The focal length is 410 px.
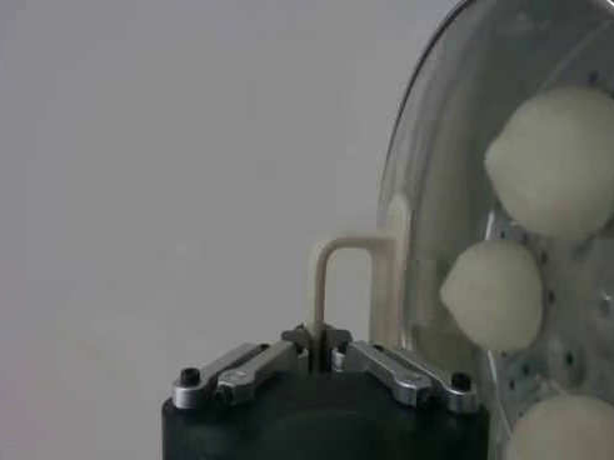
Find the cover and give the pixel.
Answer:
(428,225)

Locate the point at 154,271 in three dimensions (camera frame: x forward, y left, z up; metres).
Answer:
(0.513, 0.192, -0.053)

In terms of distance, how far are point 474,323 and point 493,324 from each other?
19mm

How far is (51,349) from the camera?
51.3 centimetres

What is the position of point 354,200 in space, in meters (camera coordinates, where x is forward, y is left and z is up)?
(0.513, -0.059, 0.036)

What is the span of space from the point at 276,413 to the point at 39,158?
0.495 meters

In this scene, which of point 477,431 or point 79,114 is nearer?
point 477,431

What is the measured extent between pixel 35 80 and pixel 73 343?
0.326 meters

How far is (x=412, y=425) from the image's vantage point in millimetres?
136

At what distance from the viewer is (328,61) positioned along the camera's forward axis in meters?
0.498

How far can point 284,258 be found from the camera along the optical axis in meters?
0.517

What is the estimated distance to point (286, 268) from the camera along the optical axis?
1.698ft

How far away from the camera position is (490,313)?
10.16 inches

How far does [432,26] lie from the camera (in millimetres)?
500

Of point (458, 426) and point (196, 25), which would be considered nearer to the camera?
point (458, 426)

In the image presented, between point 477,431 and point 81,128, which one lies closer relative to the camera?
point 477,431

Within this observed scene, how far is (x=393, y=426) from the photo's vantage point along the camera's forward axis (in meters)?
0.134

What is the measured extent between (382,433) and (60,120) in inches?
20.48
